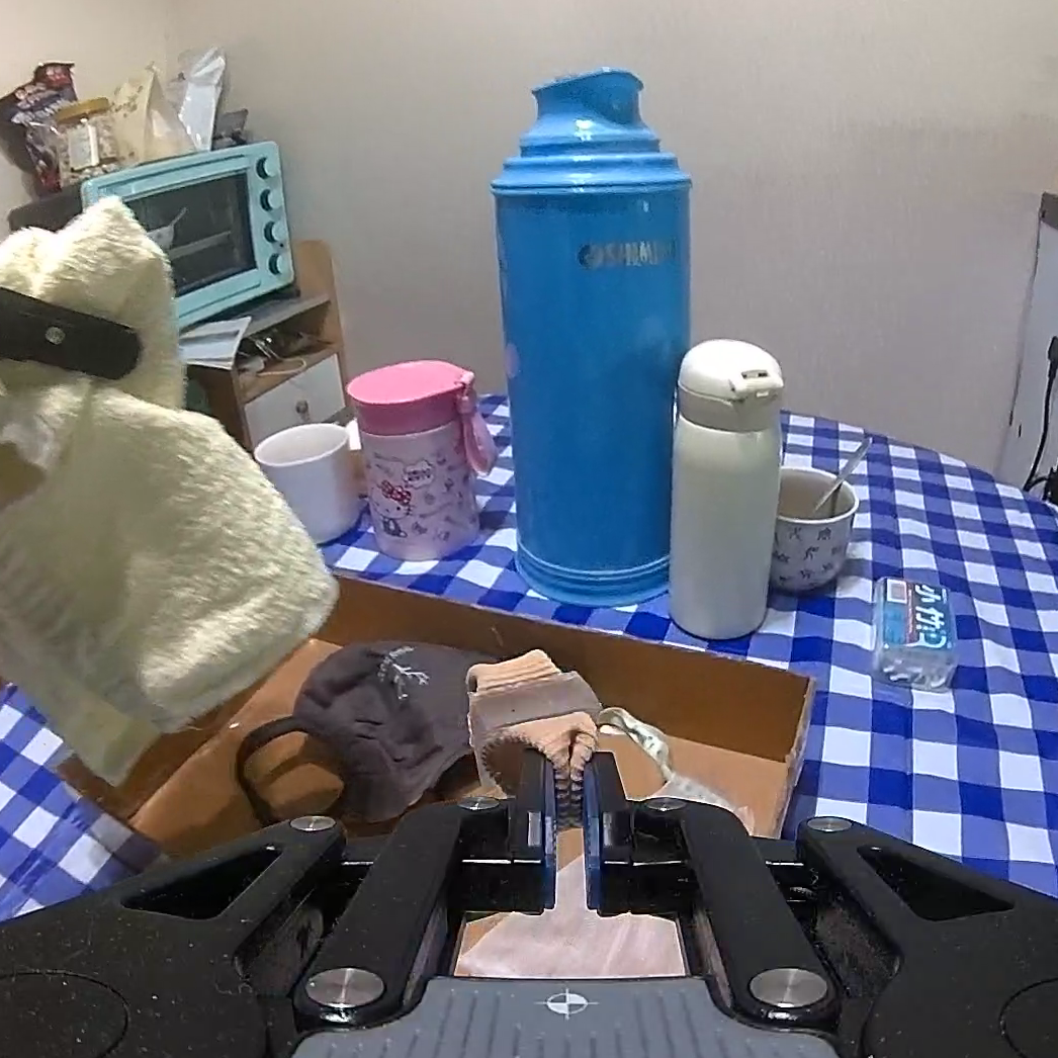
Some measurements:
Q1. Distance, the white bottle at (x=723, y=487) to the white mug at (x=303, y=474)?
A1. approx 33cm

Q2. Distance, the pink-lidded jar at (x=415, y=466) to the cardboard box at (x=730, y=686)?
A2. approx 29cm

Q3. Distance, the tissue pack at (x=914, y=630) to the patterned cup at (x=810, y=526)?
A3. approx 10cm

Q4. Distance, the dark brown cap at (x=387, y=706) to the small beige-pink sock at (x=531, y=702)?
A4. approx 27cm

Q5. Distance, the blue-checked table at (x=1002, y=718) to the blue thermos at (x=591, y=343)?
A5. approx 35cm

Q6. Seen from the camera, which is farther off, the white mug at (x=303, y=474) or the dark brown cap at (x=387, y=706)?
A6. That's the white mug.

